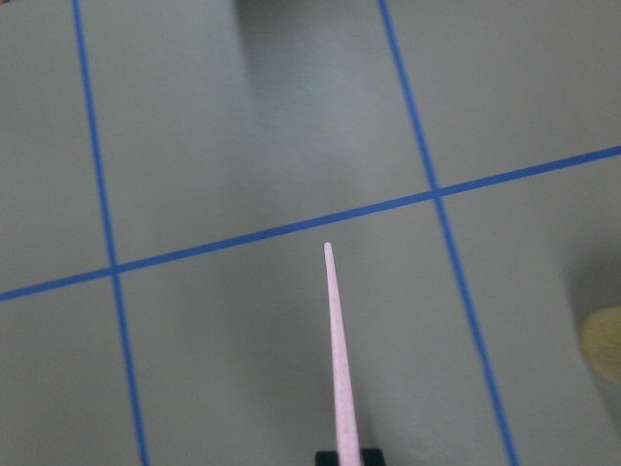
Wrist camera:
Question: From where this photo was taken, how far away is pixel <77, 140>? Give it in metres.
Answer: About 0.545 m.

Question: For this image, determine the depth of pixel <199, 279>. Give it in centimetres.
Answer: About 51.5 cm.

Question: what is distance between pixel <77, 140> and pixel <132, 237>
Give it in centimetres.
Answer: About 14.2 cm.

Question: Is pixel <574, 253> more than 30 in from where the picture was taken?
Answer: Nope.

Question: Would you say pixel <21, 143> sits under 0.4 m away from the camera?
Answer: Nope.

